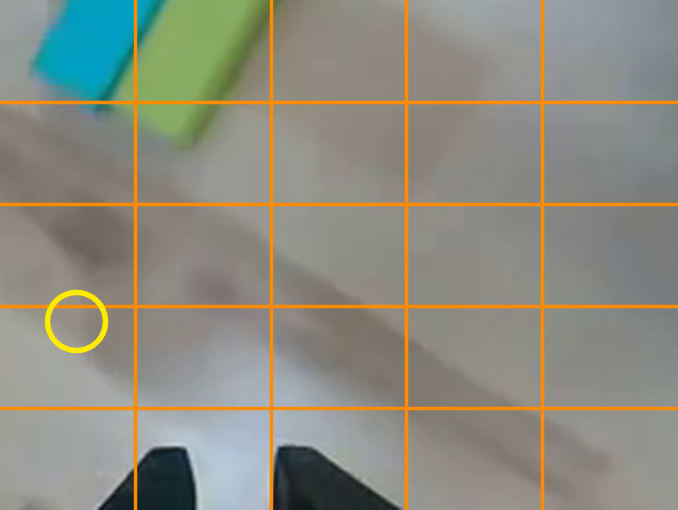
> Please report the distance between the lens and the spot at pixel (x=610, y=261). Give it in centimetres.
Roughly 27.5 centimeters
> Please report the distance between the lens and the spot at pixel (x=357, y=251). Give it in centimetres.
Roughly 28.1 centimeters
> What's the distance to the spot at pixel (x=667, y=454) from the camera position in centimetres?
Roughly 27.3 centimeters
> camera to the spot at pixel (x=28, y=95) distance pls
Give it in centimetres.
Roughly 28.9 centimeters
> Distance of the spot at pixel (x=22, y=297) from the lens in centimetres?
Roughly 28.8 centimeters
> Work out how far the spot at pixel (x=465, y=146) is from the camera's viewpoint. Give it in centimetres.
Roughly 27.9 centimeters
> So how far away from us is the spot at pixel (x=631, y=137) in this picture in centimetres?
Roughly 27.6 centimeters
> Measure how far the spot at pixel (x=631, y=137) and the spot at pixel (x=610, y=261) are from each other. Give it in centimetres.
Roughly 3.2 centimeters
